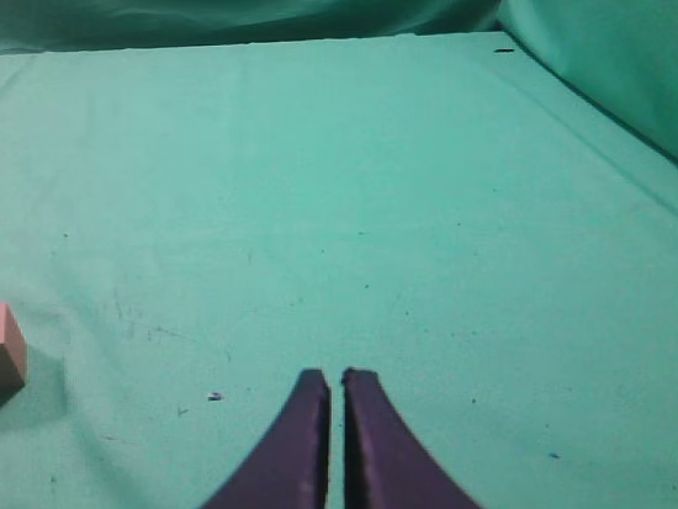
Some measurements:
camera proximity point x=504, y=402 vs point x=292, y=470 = point x=292, y=470
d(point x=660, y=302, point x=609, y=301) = 3 cm
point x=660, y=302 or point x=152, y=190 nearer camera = point x=660, y=302
